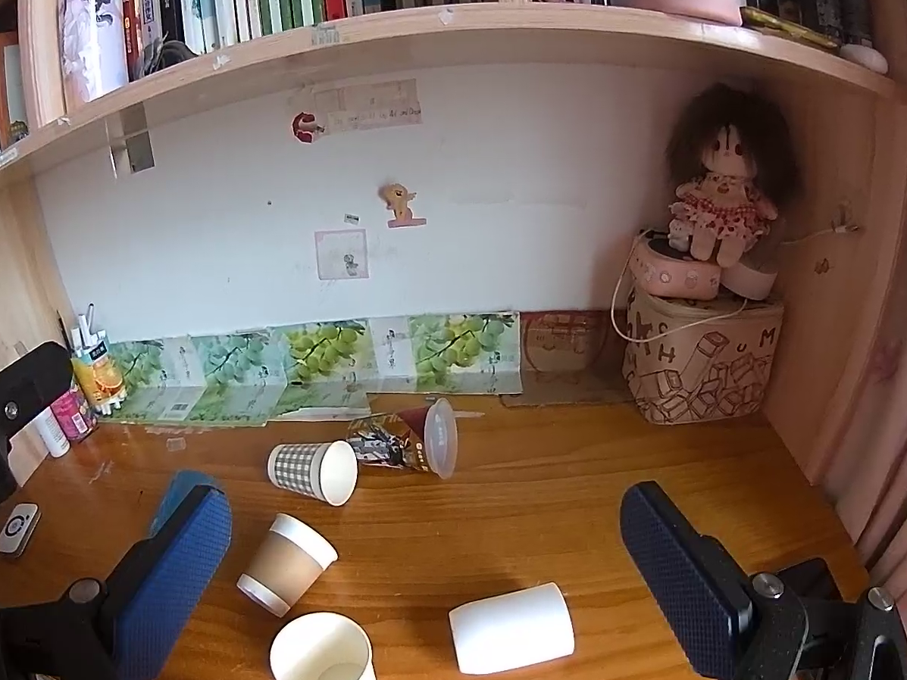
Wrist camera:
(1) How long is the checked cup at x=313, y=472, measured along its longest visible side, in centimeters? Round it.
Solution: Best guess, 10 centimetres.
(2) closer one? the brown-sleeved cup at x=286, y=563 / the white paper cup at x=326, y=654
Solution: Should be the white paper cup.
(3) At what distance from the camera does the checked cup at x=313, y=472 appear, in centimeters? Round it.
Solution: Estimated at 47 centimetres.
